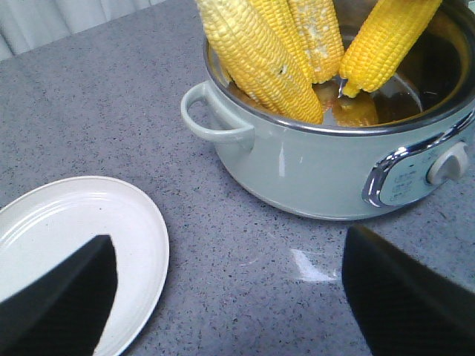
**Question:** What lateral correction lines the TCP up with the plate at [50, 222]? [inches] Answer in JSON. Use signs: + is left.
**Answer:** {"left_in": 7.0}

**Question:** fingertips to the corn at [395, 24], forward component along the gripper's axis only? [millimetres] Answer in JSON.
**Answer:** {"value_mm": 252}

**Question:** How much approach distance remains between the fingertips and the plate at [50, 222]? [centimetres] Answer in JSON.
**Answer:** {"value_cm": 23.1}

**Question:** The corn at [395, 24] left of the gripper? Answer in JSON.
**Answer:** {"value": false}

